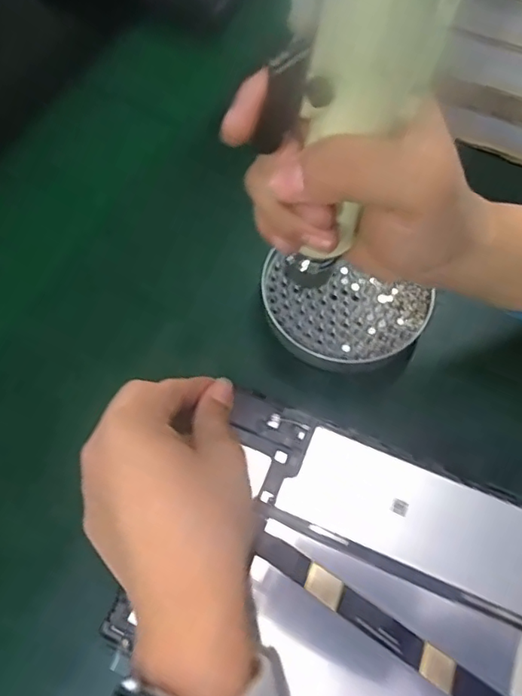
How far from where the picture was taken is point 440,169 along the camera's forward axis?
0.636 ft

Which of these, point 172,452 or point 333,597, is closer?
point 172,452

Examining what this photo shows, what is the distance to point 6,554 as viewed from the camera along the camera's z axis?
329 mm

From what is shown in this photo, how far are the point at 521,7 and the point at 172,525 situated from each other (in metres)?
0.365

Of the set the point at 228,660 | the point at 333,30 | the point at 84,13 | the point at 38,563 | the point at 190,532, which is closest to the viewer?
the point at 333,30

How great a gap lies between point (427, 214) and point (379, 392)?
0.180 metres

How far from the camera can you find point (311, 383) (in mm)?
357

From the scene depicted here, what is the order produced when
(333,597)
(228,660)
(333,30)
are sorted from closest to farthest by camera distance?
1. (333,30)
2. (228,660)
3. (333,597)

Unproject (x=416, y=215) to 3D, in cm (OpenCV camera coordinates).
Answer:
(5.8, -4.9, 19.8)

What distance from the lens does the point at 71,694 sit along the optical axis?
0.973ft

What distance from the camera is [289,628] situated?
0.329 m

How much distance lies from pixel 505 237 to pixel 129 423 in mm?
198

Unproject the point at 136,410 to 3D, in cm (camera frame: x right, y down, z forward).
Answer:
(-6.2, 3.0, 26.6)

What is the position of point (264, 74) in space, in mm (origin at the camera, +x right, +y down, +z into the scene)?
(1, -100, 190)

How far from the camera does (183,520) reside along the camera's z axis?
24.2 centimetres

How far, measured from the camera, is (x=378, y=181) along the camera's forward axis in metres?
0.190

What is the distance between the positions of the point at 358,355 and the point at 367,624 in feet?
0.503

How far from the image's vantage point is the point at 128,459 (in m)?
0.247

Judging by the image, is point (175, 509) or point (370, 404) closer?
point (175, 509)

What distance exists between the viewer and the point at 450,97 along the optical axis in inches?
16.14

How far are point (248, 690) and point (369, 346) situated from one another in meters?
0.208

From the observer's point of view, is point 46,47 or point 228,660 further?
point 46,47

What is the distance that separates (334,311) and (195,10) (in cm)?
33.2
